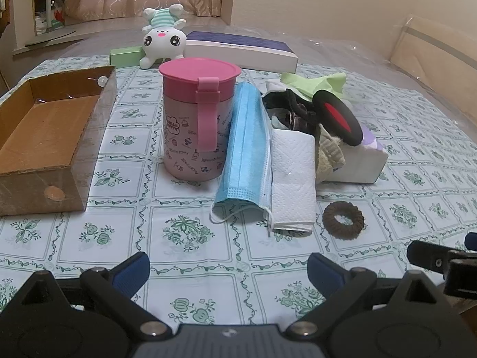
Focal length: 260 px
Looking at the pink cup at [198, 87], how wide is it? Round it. 8 centimeters
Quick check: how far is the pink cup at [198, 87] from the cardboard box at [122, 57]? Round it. 54 centimeters
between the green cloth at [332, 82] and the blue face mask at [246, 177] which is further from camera the green cloth
